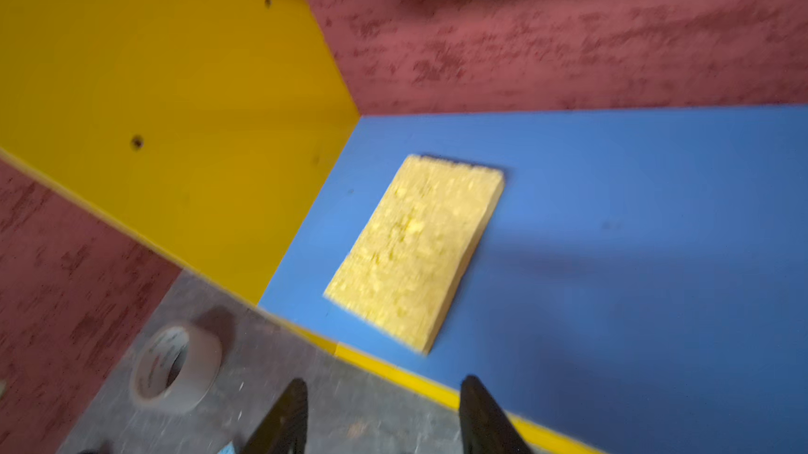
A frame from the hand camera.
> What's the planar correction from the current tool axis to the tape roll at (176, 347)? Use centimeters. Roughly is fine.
left: 27 centimeters / down: 25 centimeters
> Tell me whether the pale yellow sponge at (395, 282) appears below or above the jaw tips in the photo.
above
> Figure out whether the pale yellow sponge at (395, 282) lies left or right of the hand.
right
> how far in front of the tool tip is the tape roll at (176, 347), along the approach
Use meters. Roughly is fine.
0.25 meters
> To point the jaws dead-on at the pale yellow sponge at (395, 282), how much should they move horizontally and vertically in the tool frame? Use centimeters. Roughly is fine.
right: 1 centimeter, down: 3 centimeters
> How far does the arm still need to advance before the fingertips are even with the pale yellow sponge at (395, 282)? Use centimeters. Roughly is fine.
10 centimeters
